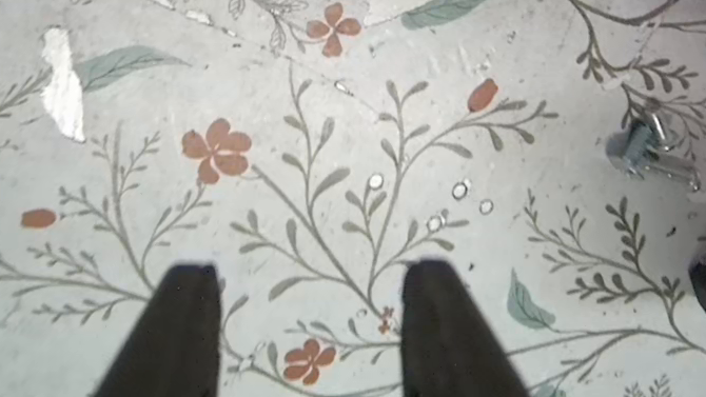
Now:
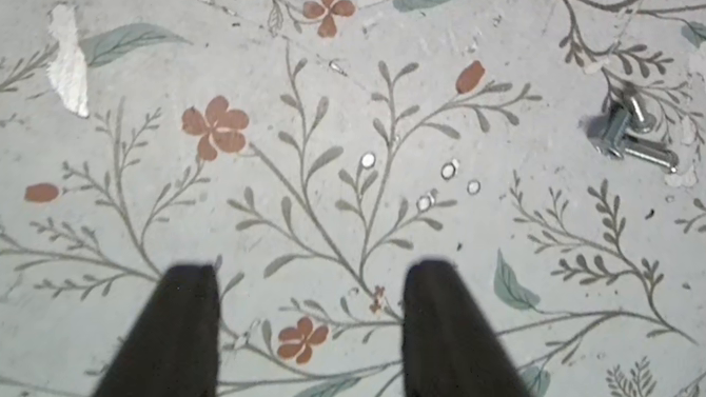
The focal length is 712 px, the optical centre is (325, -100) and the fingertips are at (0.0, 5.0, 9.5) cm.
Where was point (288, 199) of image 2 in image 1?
[293, 221]
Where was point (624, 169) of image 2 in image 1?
[645, 186]
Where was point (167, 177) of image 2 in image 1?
[167, 201]
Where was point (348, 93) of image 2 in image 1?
[354, 113]
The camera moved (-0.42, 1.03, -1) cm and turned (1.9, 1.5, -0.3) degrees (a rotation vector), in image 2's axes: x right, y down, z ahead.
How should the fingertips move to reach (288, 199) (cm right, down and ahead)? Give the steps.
In image 1: (293, 221)
Lens distortion: small
Corrected for the turn = (293, 221) rotated by (-1.9, -1.5, 0.3) degrees = (272, 250)
Shift in y = 250 - 199 = 51 px
Pixels from centre = 250 - (-100) = 350 px
Depth = (focal length × move down - pixels from centre × move ahead) / shift = (712 × 1.03 - 350 × (-1)) / 51 = (733.36 - (-350)) / 51 = 1083.36 / 51 = 21.2 cm
Right of the camera ≈ -1.1 cm
Down from the camera ≈ 8.4 cm
Offset = (right, down, depth) - fingertips = (-1.1, 8.4, 21.2) - (0.0, 5.0, 9.5) = (-1.1, 3.4, 11.7) cm
If I closed now, would that point be between the fingertips? no
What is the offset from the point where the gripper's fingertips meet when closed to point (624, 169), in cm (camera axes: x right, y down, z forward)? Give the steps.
In image 1: (645, 186)
Lens distortion: small
Corrected for the turn = (645, 186) rotated by (-1.9, -1.5, 0.3) degrees = (626, 212)
Shift in y = 212 - 169 = 43 px
Pixels from centre = 212 - (-100) = 312 px
Depth = (focal length × move down - pixels from centre × move ahead) / shift = (712 × 1.03 - 312 × (-1)) / 43 = (733.36 - (-312)) / 43 = 1045.36 / 43 = 24.3 cm
Right of the camera ≈ 10.2 cm
Down from the camera ≈ 8.6 cm
Offset = (right, down, depth) - fingertips = (10.2, 8.6, 24.3) - (0.0, 5.0, 9.5) = (10.2, 3.6, 14.8) cm
If I closed now, would that point be between the fingertips? no
